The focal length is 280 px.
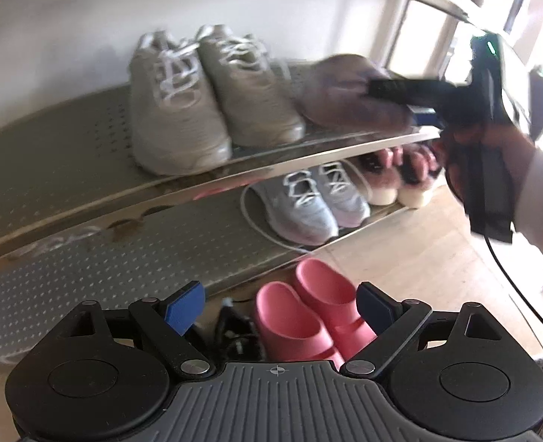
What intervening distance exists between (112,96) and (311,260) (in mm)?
474

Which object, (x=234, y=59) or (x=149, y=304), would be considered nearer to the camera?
(x=149, y=304)

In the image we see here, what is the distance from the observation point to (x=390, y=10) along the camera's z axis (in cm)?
49.0

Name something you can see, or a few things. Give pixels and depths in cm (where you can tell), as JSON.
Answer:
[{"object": "wooden floor", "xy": [424, 256], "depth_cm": 63.9}, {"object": "black shoe", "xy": [237, 334], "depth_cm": 37.9}, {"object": "blurred slide", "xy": [345, 95]}]

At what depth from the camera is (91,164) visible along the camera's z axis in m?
0.257

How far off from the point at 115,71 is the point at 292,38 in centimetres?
34.1

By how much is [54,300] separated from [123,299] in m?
0.155

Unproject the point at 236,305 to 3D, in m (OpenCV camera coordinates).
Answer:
(-0.066, 0.156, 0.498)

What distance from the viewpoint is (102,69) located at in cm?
35.5

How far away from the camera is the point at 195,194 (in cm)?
26.6

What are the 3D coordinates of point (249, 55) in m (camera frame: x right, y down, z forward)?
(-0.026, -0.182, 0.269)

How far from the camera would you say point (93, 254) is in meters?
0.466

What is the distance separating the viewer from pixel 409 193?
63.9 cm

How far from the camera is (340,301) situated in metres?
0.481

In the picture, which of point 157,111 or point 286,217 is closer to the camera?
point 157,111

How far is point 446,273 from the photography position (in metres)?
0.611

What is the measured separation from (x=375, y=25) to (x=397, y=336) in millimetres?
700
